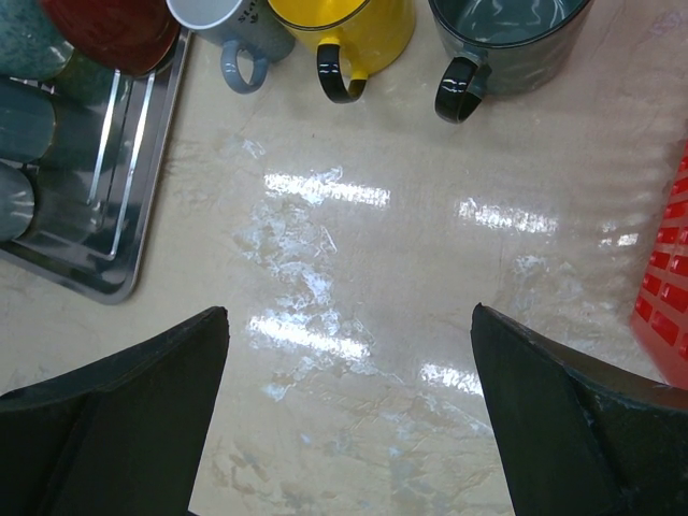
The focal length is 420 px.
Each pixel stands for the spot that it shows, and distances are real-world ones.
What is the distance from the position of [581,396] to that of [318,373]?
291 millimetres

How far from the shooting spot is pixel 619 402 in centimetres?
6.6

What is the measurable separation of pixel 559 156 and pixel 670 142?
0.212ft

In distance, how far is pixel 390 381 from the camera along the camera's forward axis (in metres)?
0.331

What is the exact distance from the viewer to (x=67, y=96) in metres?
0.437

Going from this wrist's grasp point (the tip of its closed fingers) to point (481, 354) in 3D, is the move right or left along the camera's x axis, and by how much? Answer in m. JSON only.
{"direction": "right", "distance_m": 0.043}

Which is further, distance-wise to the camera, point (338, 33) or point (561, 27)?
point (338, 33)

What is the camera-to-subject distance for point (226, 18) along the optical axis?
270 mm

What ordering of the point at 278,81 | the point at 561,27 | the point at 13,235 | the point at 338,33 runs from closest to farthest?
the point at 561,27 → the point at 338,33 → the point at 278,81 → the point at 13,235

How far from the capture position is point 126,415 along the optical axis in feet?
0.271

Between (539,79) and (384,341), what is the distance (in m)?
0.213

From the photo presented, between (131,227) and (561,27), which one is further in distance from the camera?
(131,227)

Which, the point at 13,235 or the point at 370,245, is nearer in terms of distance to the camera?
the point at 370,245

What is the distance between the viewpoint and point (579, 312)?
28.7 centimetres

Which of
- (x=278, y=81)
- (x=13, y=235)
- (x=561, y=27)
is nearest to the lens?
(x=561, y=27)

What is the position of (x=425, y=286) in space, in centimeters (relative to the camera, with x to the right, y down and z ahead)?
(5.5, 1.7, 32.1)

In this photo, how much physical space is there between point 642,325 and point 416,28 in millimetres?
255

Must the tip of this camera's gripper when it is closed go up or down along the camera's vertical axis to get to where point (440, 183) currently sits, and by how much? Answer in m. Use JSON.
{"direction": "up", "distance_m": 0.078}

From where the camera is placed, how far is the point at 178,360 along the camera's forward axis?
10.7 cm

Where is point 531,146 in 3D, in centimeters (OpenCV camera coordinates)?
(12.5, -8.2, 29.4)

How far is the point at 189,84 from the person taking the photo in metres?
0.386

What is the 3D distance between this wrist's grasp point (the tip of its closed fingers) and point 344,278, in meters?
0.193

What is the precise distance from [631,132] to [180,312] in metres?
0.389

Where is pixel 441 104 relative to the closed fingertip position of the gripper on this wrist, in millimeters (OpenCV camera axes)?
(53, -111, 95)

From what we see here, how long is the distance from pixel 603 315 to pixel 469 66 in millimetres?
185

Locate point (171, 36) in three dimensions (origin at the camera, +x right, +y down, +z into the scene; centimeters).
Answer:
(-16.5, -20.8, 38.1)

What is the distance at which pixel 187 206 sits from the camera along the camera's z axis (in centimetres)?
39.0
